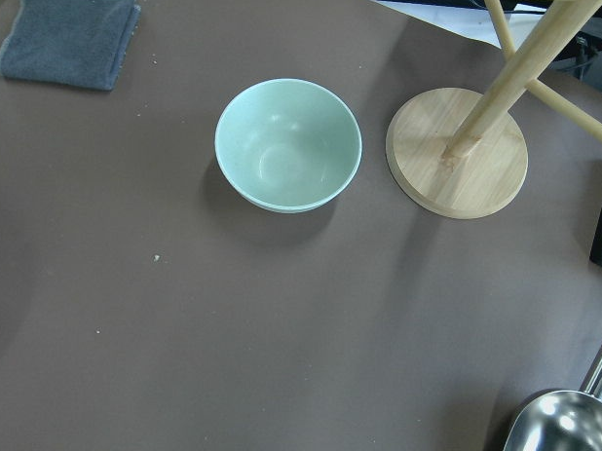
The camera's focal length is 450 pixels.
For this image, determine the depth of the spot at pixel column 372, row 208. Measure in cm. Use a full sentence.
Measured from the camera, the spot at pixel column 372, row 208 is 45.8cm away.
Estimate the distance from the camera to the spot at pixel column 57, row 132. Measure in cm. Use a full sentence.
In camera coordinates, the spot at pixel column 57, row 132 has a depth of 46.0cm.
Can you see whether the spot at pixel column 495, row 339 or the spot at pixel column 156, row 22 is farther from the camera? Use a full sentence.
Of the spot at pixel column 495, row 339 and the spot at pixel column 156, row 22, the more distant from the viewpoint is the spot at pixel column 156, row 22.
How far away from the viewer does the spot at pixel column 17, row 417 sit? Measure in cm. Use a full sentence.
The spot at pixel column 17, row 417 sits 37.6cm from the camera.
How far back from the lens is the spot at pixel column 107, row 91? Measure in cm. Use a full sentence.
The depth at the spot at pixel column 107, row 91 is 47.8cm.
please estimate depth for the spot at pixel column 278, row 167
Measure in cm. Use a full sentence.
The spot at pixel column 278, row 167 has a depth from the camera of 45.2cm.
